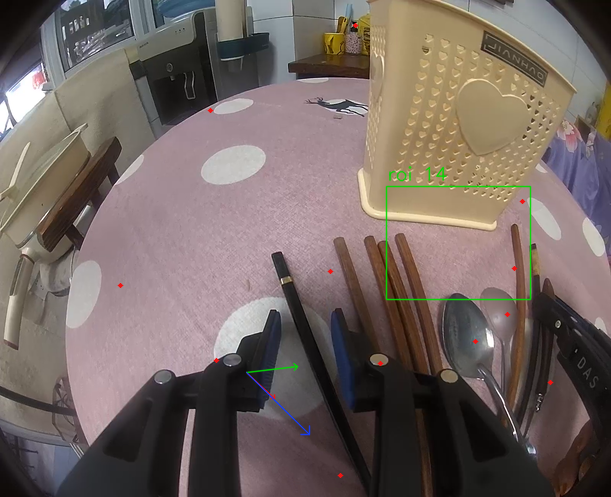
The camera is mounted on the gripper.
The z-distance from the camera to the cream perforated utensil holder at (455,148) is 11.1 centimeters.
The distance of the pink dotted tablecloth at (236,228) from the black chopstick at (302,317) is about 8.6 centimeters.
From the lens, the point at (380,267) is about 14.3 centimeters away.
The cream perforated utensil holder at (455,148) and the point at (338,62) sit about 72.3 centimeters from each other.
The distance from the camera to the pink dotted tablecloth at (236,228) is 17.0 centimeters.
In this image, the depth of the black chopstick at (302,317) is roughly 12.8 centimeters.
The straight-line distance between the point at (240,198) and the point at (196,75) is 66.1 centimeters.
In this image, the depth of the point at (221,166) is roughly 21.9 centimeters.
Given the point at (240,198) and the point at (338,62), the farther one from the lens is the point at (338,62).
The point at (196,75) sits 49.9 centimeters from the camera.
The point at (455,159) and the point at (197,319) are 19.2 centimeters apart.
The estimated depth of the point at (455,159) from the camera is 11.8 centimeters.
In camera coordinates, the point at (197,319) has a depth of 13.2 centimeters.
